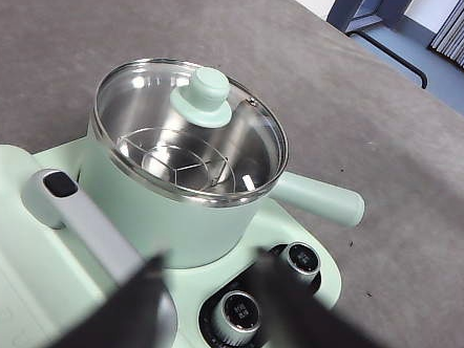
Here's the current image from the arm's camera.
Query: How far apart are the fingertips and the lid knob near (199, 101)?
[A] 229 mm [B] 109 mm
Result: [A] 229 mm
